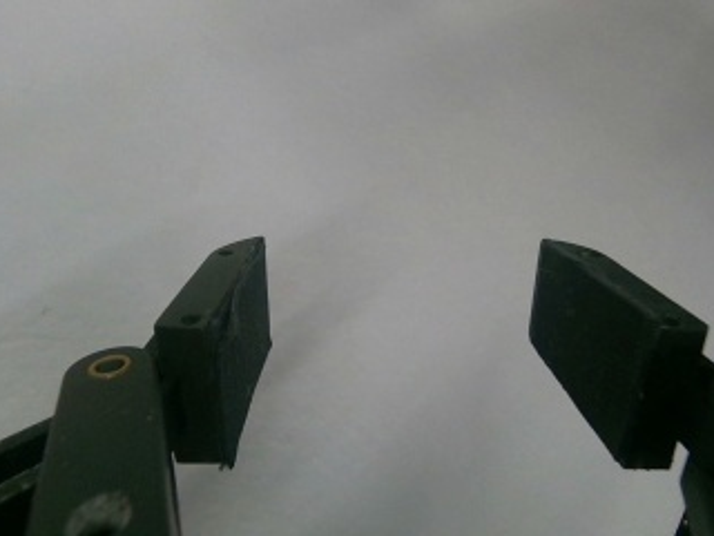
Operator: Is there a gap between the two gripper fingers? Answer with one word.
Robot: Yes
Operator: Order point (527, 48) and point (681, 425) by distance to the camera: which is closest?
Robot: Point (681, 425).
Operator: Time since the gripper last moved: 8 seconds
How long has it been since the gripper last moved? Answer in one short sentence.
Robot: It has been 8 seconds since the gripper last moved.
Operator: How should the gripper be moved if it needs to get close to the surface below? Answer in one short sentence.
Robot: Lower it slowly and gently so that the fingertips don't press hard into the surface.
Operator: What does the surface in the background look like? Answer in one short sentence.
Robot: It is a plain, pale grey or white surface with soft shadows.
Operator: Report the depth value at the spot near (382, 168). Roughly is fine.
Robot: 18 cm.
